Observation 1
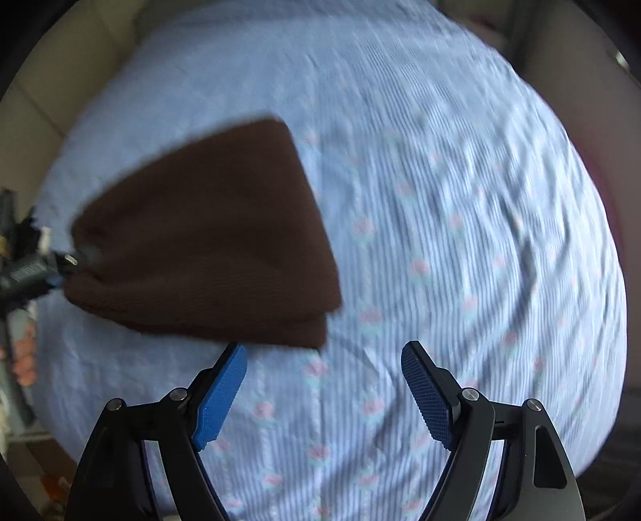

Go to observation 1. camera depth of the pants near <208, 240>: 20 centimetres.
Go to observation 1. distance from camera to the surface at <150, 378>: 21 centimetres.
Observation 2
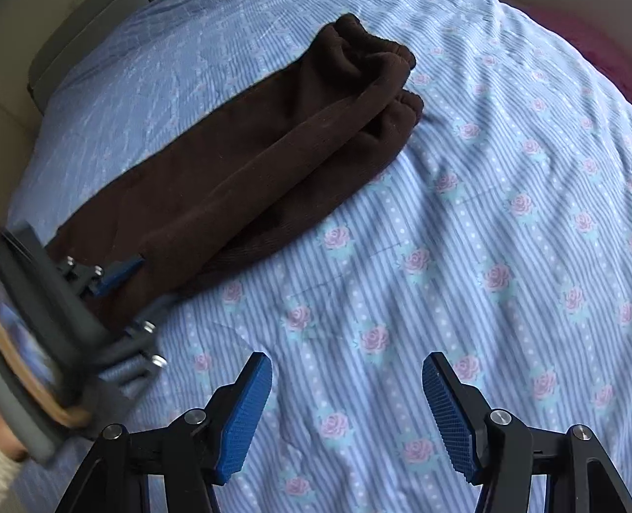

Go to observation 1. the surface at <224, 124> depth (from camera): 29 centimetres.
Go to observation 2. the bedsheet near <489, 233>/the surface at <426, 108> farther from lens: The surface at <426, 108>.
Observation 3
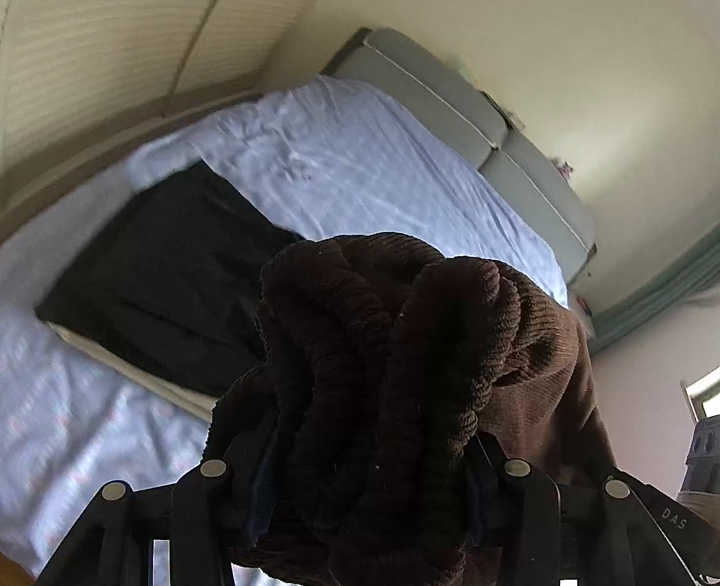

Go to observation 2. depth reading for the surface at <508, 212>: 20 centimetres.
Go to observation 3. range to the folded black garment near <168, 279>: 36 centimetres.
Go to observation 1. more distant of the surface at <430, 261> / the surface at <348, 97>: The surface at <348, 97>.
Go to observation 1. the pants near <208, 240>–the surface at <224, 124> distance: 22 centimetres.
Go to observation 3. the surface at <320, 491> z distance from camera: 8 centimetres.
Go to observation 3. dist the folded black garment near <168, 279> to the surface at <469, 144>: 172 centimetres.
